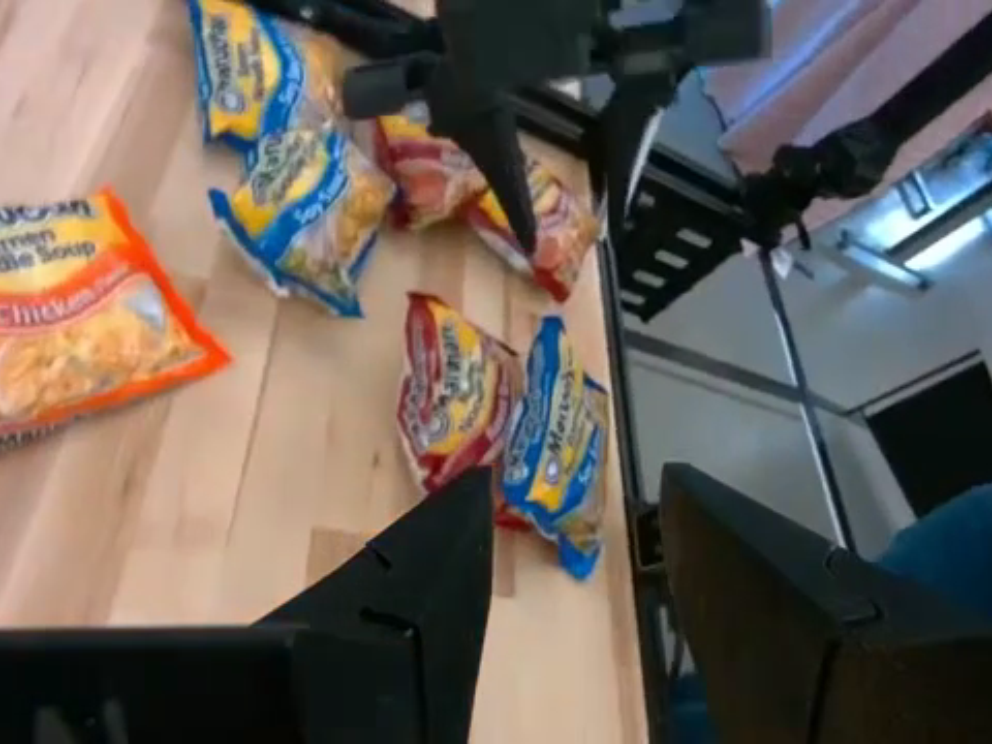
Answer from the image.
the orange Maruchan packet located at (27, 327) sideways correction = 9.6 inches left.
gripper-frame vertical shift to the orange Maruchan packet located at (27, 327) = 1.2 inches down.
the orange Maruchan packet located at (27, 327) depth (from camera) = 12.5 inches.
